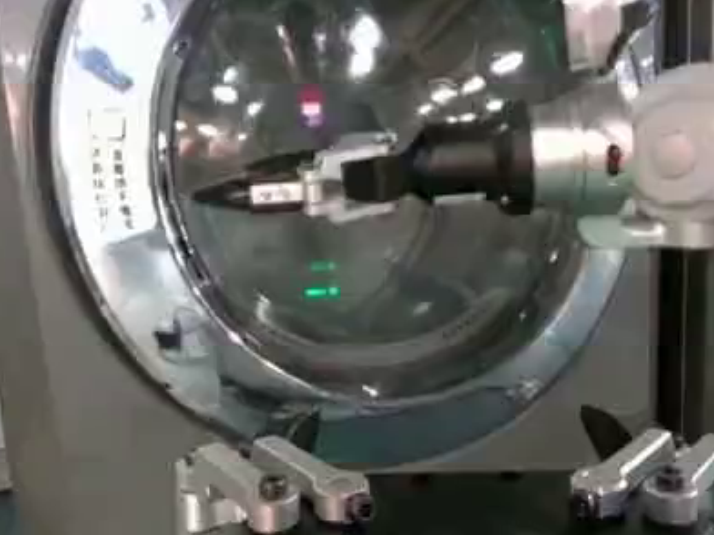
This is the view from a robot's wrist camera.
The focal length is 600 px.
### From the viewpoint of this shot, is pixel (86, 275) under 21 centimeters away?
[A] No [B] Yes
[A]

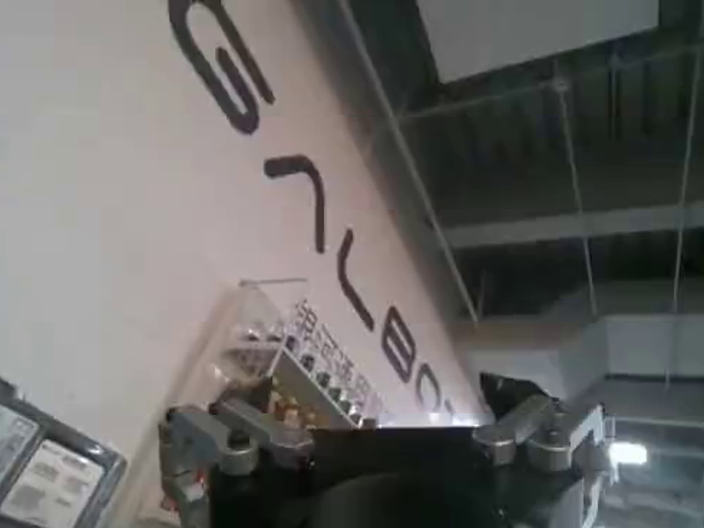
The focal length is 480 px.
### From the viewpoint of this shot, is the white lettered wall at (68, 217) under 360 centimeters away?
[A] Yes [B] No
[A]

